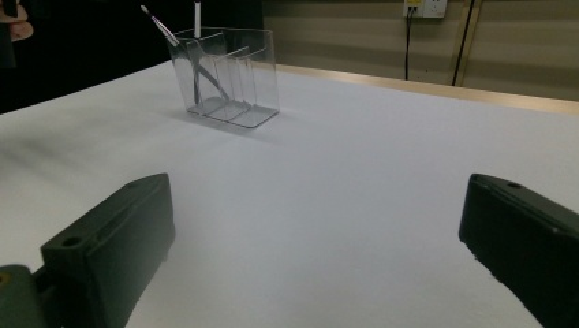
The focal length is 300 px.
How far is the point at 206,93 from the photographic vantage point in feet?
1.21

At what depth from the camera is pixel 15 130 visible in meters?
0.41

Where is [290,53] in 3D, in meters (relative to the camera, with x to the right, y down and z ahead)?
(0.007, -0.630, 1.710)

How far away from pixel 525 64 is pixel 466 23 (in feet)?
0.94

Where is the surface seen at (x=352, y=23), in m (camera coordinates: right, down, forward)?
(0.314, -0.683, 1.448)

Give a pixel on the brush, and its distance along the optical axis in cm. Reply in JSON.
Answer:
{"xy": [167, 32], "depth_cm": 35.8}

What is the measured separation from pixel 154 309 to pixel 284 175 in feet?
0.48

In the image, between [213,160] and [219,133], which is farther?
[219,133]

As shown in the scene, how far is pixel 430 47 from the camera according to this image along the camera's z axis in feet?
4.36

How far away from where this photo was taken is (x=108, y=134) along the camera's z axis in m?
0.38

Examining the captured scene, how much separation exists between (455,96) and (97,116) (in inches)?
20.79

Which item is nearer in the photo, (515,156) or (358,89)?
(515,156)

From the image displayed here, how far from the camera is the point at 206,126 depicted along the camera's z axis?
1.231 ft

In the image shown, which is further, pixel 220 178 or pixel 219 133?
pixel 219 133

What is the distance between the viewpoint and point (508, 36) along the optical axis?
117.6 cm

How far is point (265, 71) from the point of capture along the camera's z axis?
0.35 metres

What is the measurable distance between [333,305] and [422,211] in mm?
104

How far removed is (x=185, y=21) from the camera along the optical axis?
41.40 inches

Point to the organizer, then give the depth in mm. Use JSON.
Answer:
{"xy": [226, 78], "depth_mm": 336}
